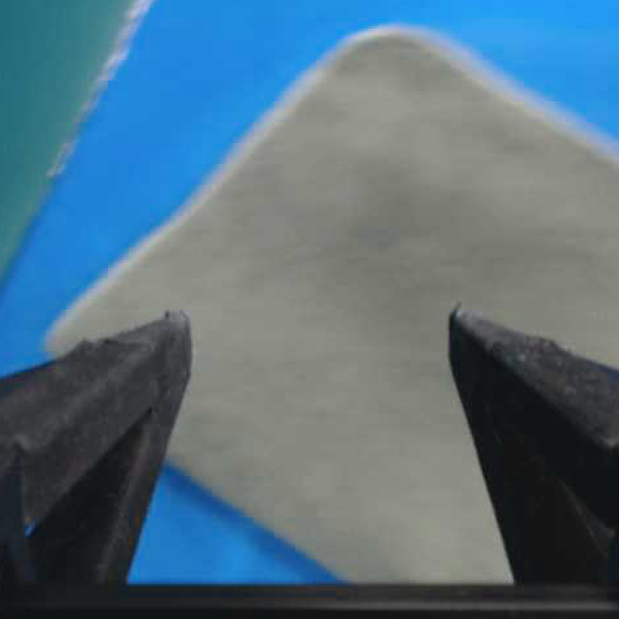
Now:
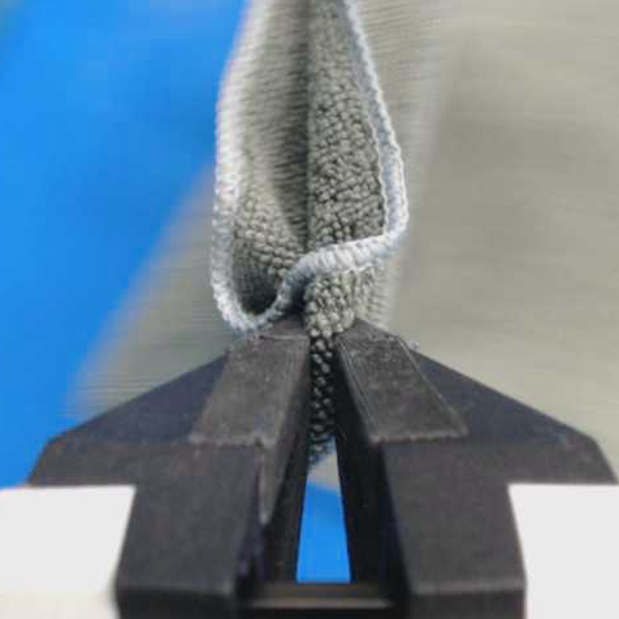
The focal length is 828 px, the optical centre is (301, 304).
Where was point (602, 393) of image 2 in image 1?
out of view
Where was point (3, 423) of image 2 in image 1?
out of view
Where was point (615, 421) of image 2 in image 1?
out of view
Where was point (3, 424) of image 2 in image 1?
out of view
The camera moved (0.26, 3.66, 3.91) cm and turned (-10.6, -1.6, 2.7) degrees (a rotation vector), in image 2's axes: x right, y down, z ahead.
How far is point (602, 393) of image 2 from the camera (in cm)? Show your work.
Same point in image 1: out of view, so can't triangulate
Depth by eye ~ 26.5 cm
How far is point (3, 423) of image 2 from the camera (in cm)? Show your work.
Same point in image 1: out of view, so can't triangulate
Depth by eye ~ 28.7 cm
